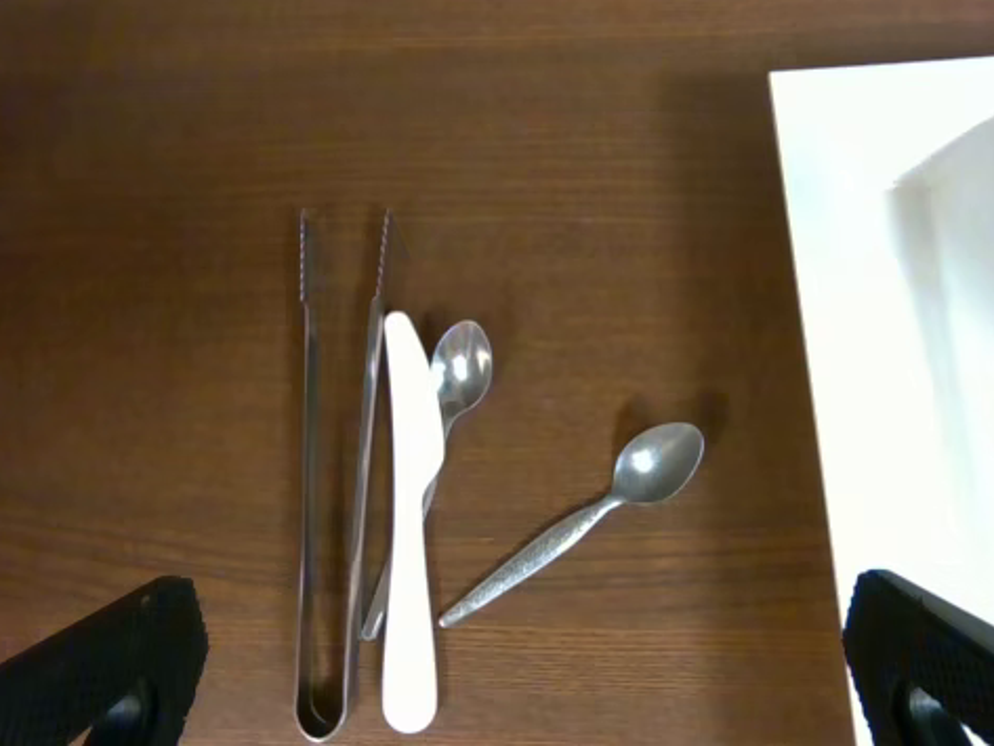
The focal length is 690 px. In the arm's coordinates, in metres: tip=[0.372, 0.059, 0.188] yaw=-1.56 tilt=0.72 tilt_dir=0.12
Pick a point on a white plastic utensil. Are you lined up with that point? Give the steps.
White plastic utensil: at (417, 421)
Spot straight below the gripper: (570, 570)
Error right in the picture: about -0.066 m
Error up in the picture: about 0.063 m
Picture right, in the arm's axes = (cos(yaw), sin(yaw)) = (cos(-1.56), sin(-1.56)) = (0.011, -1.000)
Picture up, in the arm's axes = (-sin(yaw), cos(yaw)) = (1.000, 0.011)
Move = error right * picture right + error up * picture up = -0.066 * (0.011, -1.000) + 0.063 * (1.000, 0.011) = (0.062, 0.067) m
Goal = tip + move = (0.372, 0.059) + (0.062, 0.067) = (0.434, 0.126) m
Length of the move = sqrt(0.062^2 + 0.067^2) = 0.091 m
Lined up (within 0.02 m)? 0.091 >= 0.02, so no
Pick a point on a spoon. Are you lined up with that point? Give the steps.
Spoon: at (660, 454)
Spot straight below the gripper: (570, 570)
Error right in the picture: about 0.038 m
Error up in the picture: about 0.047 m
Picture right, in the arm's axes = (cos(yaw), sin(yaw)) = (cos(-1.56), sin(-1.56)) = (0.011, -1.000)
Picture up, in the arm's axes = (-sin(yaw), cos(yaw)) = (1.000, 0.011)
Move = error right * picture right + error up * picture up = 0.038 * (0.011, -1.000) + 0.047 * (1.000, 0.011) = (0.047, -0.037) m
Goal = tip + move = (0.372, 0.059) + (0.047, -0.037) = (0.419, 0.022) m
Length of the move = sqrt(0.047^2 + (-0.037)^2) = 0.060 m
Lined up (within 0.02 m)? 0.060 >= 0.02, so no
